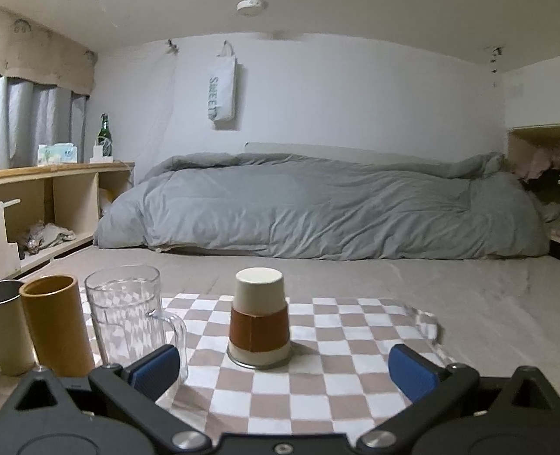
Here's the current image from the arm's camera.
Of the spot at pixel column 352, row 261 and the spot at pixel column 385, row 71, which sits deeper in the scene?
the spot at pixel column 385, row 71
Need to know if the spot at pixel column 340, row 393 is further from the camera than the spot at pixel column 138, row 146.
no
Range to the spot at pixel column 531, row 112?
119.4 centimetres
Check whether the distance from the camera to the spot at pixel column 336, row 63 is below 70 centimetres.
no
